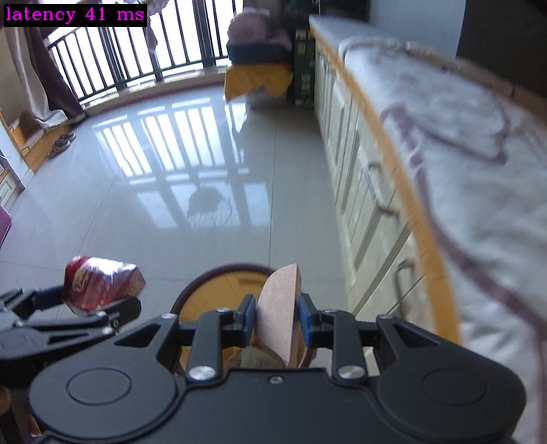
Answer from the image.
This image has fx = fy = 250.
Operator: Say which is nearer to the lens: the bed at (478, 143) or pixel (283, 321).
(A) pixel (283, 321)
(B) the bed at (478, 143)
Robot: (A) pixel (283, 321)
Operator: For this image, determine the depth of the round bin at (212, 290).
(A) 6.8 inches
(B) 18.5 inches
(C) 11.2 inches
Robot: (B) 18.5 inches
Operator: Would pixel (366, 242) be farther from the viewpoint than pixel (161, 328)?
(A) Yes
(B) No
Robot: (A) Yes
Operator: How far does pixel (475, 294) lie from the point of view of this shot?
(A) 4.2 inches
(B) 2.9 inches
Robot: (A) 4.2 inches
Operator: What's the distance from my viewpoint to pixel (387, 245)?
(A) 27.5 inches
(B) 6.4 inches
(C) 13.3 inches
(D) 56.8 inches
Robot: (C) 13.3 inches
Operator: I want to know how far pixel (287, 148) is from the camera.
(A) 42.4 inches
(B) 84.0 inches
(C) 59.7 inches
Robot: (A) 42.4 inches
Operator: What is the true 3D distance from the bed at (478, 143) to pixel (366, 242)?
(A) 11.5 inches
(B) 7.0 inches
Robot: (A) 11.5 inches
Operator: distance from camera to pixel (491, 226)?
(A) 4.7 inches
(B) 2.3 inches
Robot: (A) 4.7 inches
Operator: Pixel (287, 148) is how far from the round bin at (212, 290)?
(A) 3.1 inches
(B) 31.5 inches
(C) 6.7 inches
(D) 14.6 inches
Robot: (B) 31.5 inches
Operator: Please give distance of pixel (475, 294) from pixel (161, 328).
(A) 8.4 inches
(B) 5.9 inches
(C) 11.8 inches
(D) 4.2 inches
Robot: (B) 5.9 inches
